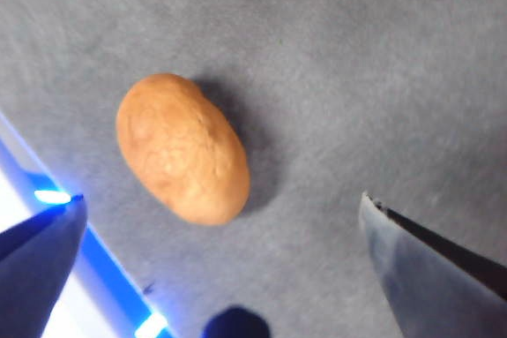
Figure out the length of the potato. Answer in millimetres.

91 mm

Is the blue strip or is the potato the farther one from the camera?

the potato

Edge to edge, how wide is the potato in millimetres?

57 mm

